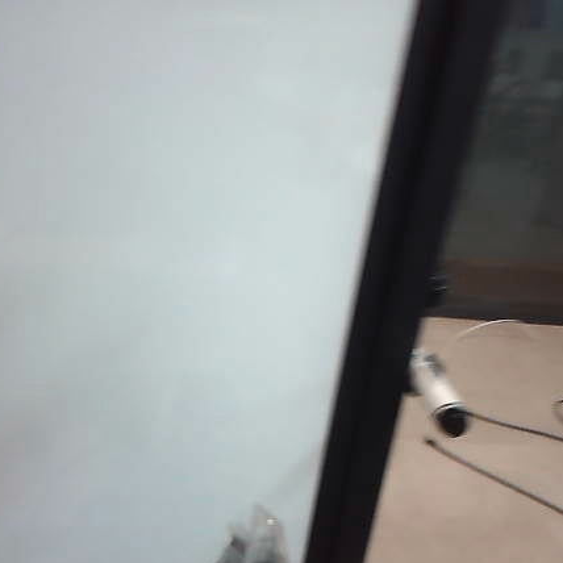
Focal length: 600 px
If grasping right here misses the pen @ (441, 390), should the retry be further to the right or left in the camera view? Answer: right
Is a right pan the correct fix for the whiteboard @ (113, 290) being off-centre? Answer: no
